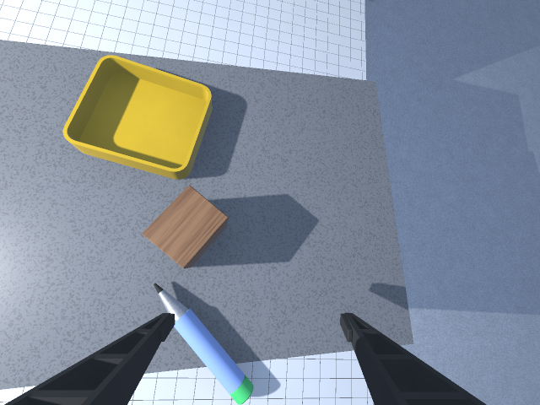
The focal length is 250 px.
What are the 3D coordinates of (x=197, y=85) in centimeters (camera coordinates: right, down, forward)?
(-7.4, -12.1, 26.3)

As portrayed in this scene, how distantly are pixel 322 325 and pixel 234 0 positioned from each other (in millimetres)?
401

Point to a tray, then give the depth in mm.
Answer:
[140, 117], 265 mm

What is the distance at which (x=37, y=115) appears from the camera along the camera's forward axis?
0.25 meters

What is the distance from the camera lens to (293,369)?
242mm

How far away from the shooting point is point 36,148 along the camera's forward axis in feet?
0.80

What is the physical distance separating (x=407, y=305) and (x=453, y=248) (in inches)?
50.53

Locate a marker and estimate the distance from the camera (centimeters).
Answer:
(207, 348), 21.6 centimeters

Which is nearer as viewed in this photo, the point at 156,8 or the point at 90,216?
the point at 90,216

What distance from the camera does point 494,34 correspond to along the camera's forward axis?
1.73 m

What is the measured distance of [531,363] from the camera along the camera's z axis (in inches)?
48.30

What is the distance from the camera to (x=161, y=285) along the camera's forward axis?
23.6 cm

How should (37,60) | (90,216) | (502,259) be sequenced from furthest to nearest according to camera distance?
(502,259) → (37,60) → (90,216)

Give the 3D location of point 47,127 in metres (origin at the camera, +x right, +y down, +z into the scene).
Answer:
(-0.217, -0.073, 0.249)

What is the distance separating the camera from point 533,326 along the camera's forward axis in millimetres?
1276

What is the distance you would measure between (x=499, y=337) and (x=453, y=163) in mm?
894

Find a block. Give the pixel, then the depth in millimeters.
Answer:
[186,228], 198 millimeters

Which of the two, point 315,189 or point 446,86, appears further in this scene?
point 446,86

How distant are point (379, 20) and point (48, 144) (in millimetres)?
1896

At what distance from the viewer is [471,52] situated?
164.5cm
